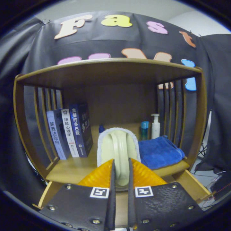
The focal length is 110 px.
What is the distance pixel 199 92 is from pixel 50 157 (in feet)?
1.946

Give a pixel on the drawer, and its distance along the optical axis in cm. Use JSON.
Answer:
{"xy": [191, 183], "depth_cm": 21.9}

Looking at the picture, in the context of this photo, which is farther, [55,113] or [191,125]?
[191,125]

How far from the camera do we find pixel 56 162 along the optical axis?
1.172 feet

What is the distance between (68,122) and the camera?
399 millimetres

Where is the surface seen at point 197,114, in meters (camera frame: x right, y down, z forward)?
(0.258, -0.007, 0.261)

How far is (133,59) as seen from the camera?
210mm

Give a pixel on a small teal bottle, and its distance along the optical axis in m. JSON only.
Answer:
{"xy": [145, 129], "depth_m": 0.511}

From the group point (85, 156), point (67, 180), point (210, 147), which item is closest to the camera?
point (67, 180)

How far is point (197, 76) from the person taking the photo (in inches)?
9.18

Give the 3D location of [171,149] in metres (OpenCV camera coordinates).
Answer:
(0.218, 0.153, 0.350)

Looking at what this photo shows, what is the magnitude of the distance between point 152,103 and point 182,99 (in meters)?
0.254

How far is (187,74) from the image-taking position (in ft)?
0.878

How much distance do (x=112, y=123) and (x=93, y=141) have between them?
16.7cm

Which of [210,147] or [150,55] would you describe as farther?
[210,147]

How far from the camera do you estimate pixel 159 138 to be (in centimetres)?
44.8

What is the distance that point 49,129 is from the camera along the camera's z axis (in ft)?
1.183

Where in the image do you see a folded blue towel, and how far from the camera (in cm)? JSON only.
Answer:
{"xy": [159, 151], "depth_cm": 35.6}

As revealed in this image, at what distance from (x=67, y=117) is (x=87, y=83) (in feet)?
0.648

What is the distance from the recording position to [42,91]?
1.085ft
